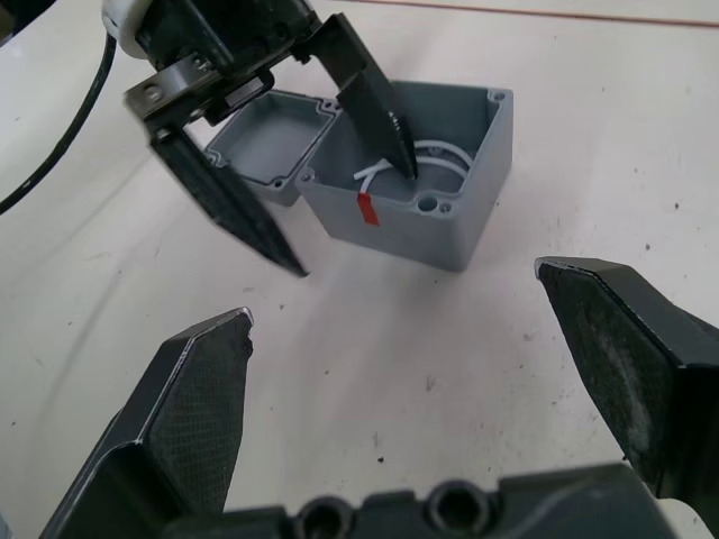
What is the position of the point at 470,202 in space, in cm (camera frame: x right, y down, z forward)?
(4.1, -2.5, 16.9)

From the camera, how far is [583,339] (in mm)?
86

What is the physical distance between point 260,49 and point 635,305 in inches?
5.74

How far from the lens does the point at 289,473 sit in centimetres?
16.8

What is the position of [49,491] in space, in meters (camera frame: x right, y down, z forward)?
(-0.134, 0.095, 0.186)

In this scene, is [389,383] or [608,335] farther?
[389,383]

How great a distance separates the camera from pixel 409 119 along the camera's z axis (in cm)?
21.8

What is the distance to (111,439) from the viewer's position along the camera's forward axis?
2.43 inches

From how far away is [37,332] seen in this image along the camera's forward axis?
0.23m

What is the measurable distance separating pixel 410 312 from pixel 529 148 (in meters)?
0.11

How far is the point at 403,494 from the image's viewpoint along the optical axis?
60 mm

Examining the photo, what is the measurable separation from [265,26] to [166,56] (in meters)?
0.04

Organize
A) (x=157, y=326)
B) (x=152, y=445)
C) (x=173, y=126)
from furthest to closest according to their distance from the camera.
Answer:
(x=157, y=326)
(x=173, y=126)
(x=152, y=445)

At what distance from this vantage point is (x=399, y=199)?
8.58 inches

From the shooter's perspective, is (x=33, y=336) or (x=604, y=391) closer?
(x=604, y=391)

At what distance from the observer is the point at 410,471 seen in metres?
0.16

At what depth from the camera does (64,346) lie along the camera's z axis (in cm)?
22.3

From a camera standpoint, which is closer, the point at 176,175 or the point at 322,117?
the point at 176,175

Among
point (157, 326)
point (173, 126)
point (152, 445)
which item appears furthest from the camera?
point (157, 326)

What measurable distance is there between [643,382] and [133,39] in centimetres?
19.0

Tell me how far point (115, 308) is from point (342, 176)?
137 mm

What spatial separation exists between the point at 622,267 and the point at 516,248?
116 millimetres

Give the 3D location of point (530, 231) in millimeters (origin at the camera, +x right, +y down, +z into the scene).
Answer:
(75, -16, 198)
